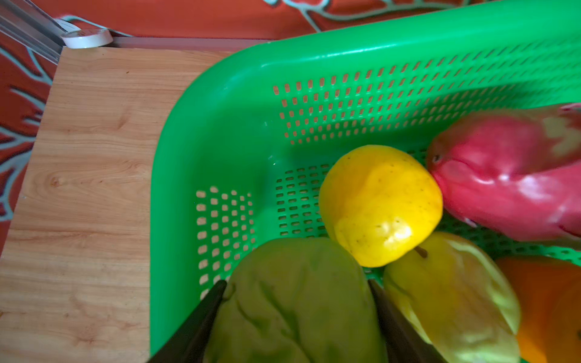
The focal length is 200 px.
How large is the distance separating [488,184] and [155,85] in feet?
0.997

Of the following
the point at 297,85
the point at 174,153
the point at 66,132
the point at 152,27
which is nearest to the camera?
the point at 174,153

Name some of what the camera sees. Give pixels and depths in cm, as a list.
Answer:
- green pear [452,299]: 11.0 cm
- yellow fruit [380,204]: 11.4 cm
- green basket [220,94]: 11.6 cm
- dragon fruit [509,175]: 11.0 cm
- green pear-like fruit [295,314]: 6.2 cm

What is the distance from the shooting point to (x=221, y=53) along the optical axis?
230 mm

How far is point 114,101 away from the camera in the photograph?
0.226 m

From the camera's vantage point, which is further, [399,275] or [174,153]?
[399,275]

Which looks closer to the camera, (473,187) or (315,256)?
(315,256)

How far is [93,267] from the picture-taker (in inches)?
7.72

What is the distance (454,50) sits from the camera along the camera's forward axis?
119 millimetres

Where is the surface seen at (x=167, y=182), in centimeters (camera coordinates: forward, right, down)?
(10.5, -6.6, 0.4)

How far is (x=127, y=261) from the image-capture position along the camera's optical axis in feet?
0.640

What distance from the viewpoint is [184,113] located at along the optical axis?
111 millimetres

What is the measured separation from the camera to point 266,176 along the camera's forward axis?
0.189 m

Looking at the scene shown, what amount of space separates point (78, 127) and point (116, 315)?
188mm

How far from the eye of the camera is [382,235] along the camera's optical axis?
113 mm

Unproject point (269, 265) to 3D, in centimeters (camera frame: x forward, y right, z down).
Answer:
(7.5, -1.0, 3.1)

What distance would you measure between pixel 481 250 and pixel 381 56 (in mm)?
133
